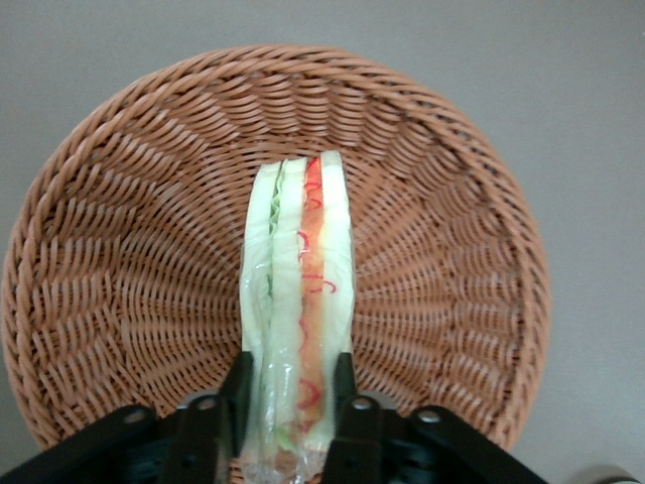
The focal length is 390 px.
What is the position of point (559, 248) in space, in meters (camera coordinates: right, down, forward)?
(0.164, 0.001, 0.272)

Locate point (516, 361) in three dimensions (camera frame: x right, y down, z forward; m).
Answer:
(0.108, 0.064, 0.219)

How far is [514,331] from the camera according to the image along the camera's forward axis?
0.22 m

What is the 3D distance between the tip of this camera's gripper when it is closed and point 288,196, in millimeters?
76

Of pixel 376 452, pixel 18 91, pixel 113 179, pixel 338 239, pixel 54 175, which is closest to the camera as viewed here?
pixel 376 452

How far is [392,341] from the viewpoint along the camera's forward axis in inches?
10.09

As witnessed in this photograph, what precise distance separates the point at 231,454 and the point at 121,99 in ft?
0.56

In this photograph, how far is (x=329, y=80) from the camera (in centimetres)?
20.0

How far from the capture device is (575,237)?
0.27m

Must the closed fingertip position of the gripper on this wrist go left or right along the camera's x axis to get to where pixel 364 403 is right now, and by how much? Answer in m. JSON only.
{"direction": "right", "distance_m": 0.024}

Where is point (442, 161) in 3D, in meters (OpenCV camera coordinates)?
(0.065, -0.047, 0.215)

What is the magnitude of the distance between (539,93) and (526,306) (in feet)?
0.48

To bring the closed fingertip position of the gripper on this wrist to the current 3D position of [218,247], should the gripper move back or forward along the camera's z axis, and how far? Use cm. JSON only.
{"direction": "forward", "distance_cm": 8.5}

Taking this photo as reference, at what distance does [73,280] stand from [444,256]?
225 mm

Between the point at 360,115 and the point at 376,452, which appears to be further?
the point at 360,115

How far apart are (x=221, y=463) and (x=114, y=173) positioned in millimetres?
174

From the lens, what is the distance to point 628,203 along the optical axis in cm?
27.1

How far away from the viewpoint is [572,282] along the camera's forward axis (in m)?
0.28

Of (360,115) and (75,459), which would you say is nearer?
(75,459)

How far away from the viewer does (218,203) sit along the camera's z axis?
243mm

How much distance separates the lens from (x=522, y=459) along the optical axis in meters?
0.29

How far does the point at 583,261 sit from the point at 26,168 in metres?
0.38

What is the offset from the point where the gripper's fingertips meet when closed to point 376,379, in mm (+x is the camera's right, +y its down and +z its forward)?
(46, 36, 96)

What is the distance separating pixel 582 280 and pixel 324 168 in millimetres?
214

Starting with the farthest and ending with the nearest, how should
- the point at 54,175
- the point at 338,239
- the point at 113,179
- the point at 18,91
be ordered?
the point at 18,91
the point at 113,179
the point at 54,175
the point at 338,239

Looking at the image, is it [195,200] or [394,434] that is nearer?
[394,434]

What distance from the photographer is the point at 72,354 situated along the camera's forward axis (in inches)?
8.92
